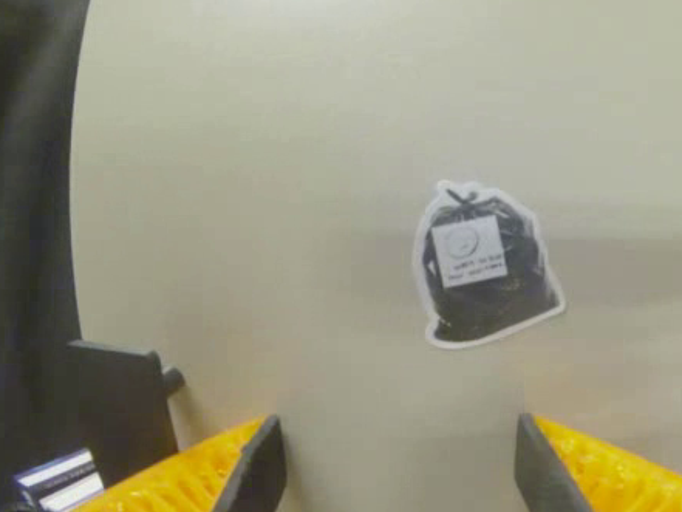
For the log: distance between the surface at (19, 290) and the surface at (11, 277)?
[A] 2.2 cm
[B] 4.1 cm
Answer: [A]
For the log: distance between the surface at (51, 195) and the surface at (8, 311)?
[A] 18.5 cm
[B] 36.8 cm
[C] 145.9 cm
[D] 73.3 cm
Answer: [A]
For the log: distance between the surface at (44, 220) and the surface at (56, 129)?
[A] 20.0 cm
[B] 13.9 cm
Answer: [B]
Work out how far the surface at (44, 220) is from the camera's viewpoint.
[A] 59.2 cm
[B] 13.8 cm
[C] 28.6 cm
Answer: [A]
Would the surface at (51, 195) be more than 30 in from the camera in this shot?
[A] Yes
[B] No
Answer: [B]
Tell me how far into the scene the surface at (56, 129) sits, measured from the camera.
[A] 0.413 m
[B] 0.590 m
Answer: [B]
